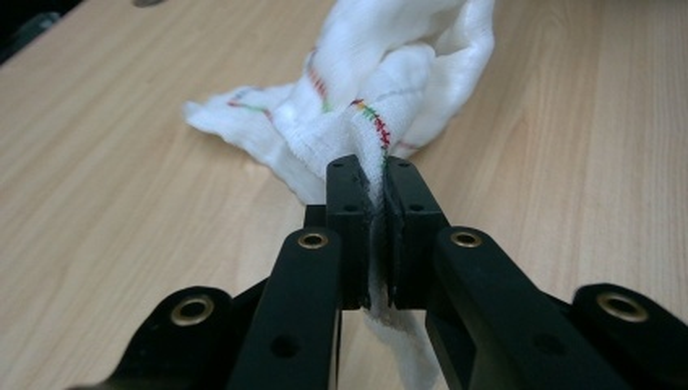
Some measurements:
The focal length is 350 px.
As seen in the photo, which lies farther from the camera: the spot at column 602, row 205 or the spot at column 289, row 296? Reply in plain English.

The farther one is the spot at column 602, row 205.

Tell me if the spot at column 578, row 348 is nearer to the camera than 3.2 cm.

No.

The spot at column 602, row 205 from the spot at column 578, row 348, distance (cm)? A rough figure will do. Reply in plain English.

About 17 cm apart.

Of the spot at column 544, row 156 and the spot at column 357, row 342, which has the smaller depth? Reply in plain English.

The spot at column 357, row 342, I think.

